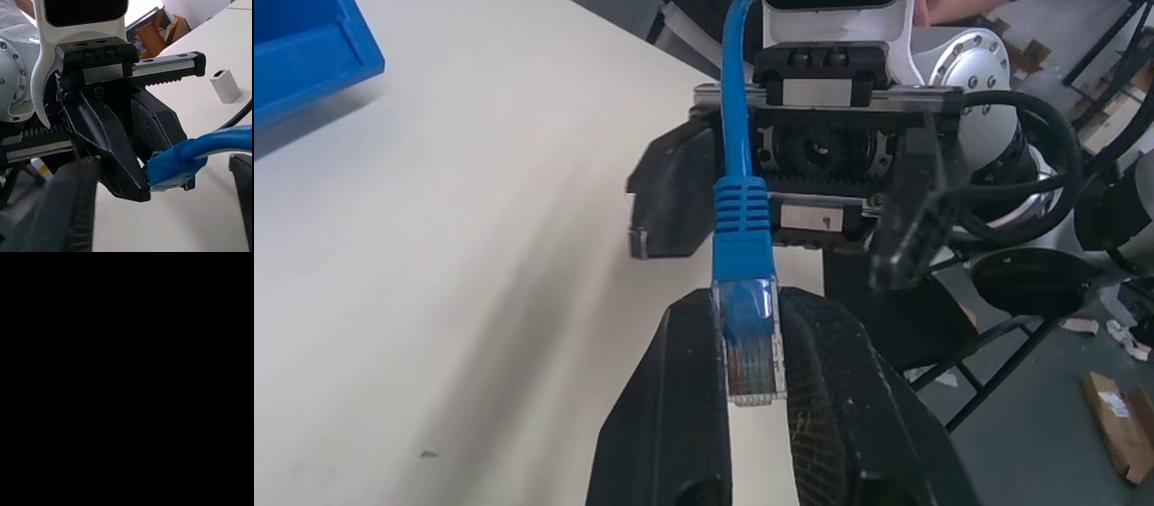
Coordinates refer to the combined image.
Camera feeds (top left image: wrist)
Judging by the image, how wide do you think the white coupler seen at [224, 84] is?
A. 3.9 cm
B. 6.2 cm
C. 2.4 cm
C
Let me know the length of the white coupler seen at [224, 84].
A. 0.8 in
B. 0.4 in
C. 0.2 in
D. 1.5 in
D
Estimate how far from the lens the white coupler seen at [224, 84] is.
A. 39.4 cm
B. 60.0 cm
A
